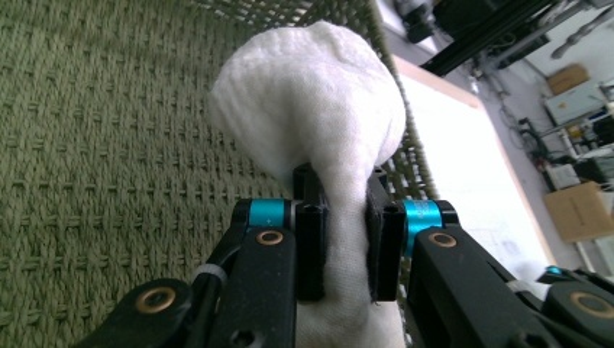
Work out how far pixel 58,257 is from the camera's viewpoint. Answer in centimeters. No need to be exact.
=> Approx. 17 centimeters.
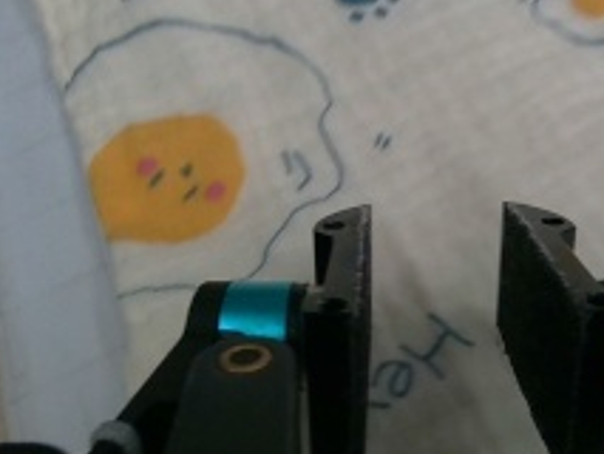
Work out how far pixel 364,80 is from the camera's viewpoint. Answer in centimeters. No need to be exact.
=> Approx. 14 centimeters.
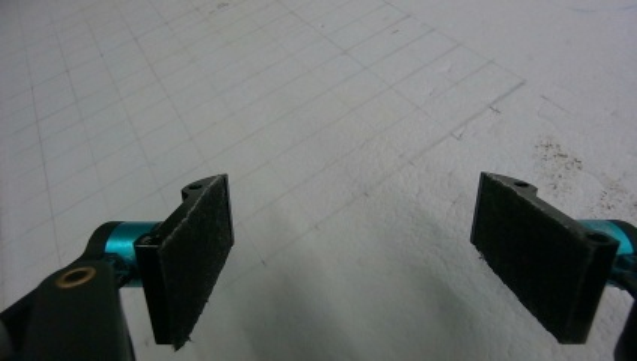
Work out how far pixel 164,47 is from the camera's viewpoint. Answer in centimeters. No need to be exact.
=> Approx. 21 centimeters.
